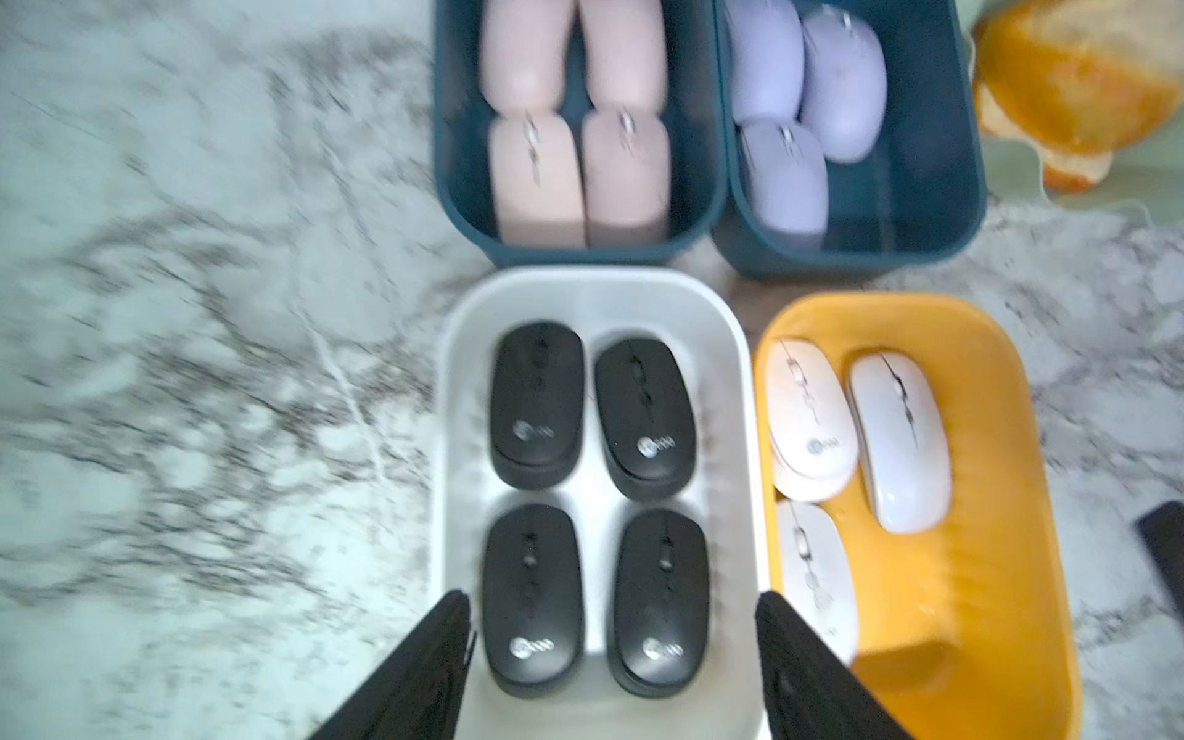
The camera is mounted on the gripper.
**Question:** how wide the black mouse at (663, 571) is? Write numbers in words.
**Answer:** five centimetres

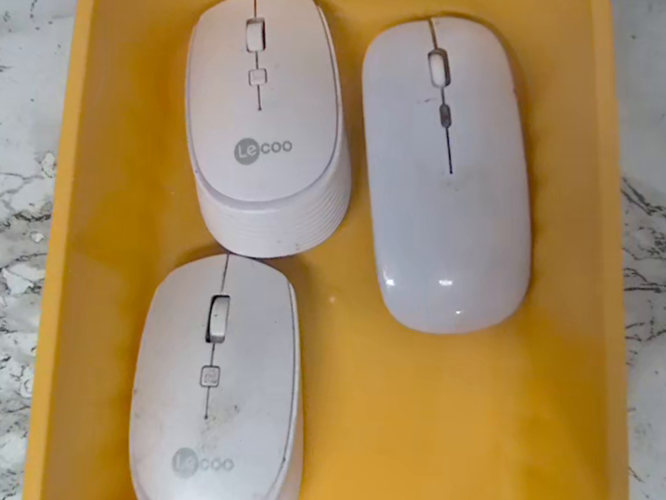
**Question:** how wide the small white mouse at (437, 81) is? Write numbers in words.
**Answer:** five centimetres

